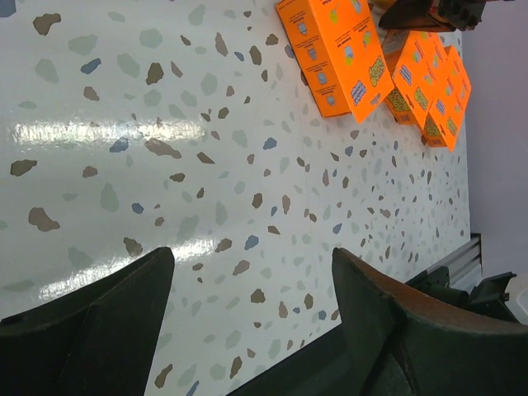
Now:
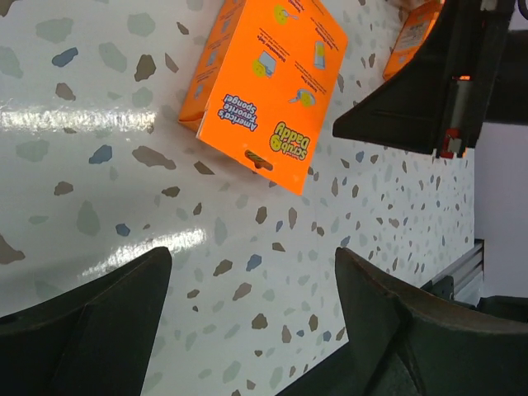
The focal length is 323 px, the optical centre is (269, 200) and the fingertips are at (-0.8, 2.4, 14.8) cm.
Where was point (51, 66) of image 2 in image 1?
[80, 73]
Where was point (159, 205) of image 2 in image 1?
[167, 189]
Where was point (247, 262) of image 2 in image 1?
[245, 242]
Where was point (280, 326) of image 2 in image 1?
[277, 302]
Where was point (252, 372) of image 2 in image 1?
[252, 342]
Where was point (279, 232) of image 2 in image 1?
[274, 216]
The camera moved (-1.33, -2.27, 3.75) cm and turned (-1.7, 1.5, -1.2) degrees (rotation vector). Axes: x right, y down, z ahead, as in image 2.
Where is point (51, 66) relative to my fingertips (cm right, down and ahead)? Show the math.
In image 1: (80, 73)
Lens distortion: small
Without the rotation = (80, 73) rotated by (1.7, -1.5, 1.2) degrees = (69, 56)
Parallax in x = 69 - 51 = 18 px
Pixels from centre = 69 - 269 = -200 px
Depth = (focal length · move right - pixels from centre · move ahead) / parallax = (323 · (-1.33) - (-200) · 3.75) / 18 = (-429.59 - (-750)) / 18 = 320.41 / 18 = 17.8 cm
Right of the camera ≈ -12.2 cm
Down from the camera ≈ -7.5 cm
Offset = (right, down, depth) - fingertips = (-12.2, -7.5, 17.8) - (-0.8, 2.4, 14.8) = (-11.4, -9.9, 3.0) cm
If I closed now, would that point be between the fingertips? no
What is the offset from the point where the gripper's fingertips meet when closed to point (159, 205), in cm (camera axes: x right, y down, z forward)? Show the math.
In image 1: (167, 189)
Lens distortion: small
Without the rotation = (167, 189) rotated by (1.7, -1.5, 1.2) degrees = (158, 177)
Parallax in y = 177 - 205 = -28 px
Pixels from centre = 177 - 200 = -23 px
Depth = (focal length · move down - pixels from centre · move ahead) / parallax = (323 · (-2.27) - (-23) · 3.75) / (-28) = (-733.21 - (-86.25)) / (-28) = -646.96 / (-28) = 23.1 cm
Right of the camera = (x - centre x) · depth / focal length = (159 - 269) · 23.1 / 323 = -7.9 cm
Down from the camera = (y - centre y) · depth / focal length = (205 - 200) · 23.1 / 323 = 0.4 cm
Offset = (right, down, depth) - fingertips = (-7.9, 0.4, 23.1) - (-0.8, 2.4, 14.8) = (-7.1, -2.0, 8.3) cm
If I closed now, would that point be between the fingertips? no
